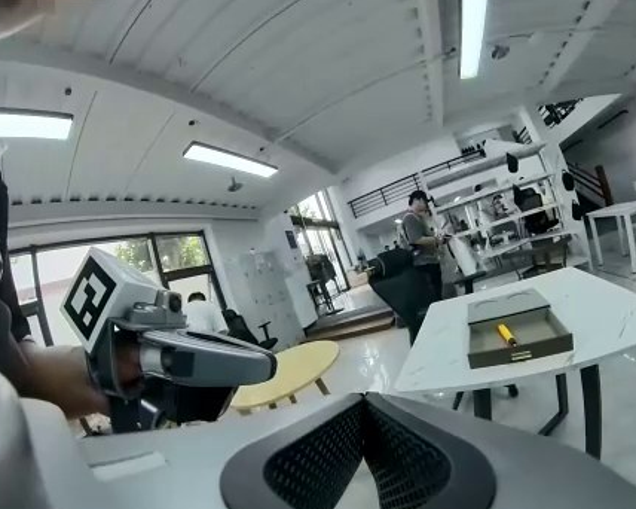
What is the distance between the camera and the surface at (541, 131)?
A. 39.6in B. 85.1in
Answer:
B
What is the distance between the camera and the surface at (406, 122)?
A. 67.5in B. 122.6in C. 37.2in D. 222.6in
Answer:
B
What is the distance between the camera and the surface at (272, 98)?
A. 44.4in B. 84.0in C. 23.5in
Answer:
B
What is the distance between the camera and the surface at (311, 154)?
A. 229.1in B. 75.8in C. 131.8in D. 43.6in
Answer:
C
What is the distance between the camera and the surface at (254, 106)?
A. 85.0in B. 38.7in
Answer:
A
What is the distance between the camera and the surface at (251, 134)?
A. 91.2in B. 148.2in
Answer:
A
